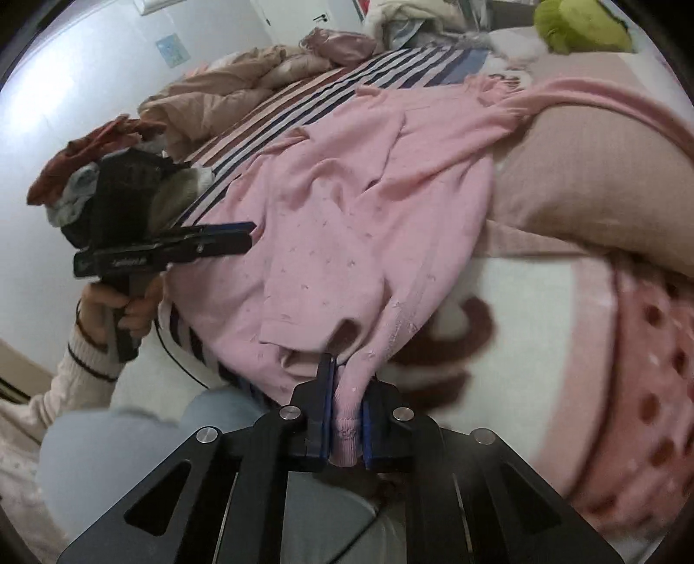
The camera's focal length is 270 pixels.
The surface at (481, 262) sits 16 cm from the camera.
The camera is separated from the surface at (283, 285) by 18 cm.
The distance from the surface at (365, 410) to the surface at (313, 275) is 10 cm.
Along the camera's viewing axis, the surface at (335, 165) is 24 cm out.
The distance from the camera to the surface at (365, 410) is 9 cm.
From the viewpoint of this photo, the surface at (313, 275) is 17 cm away.
Taking the surface at (498, 390) as the reference, the surface at (432, 149) is farther away by 11 cm.
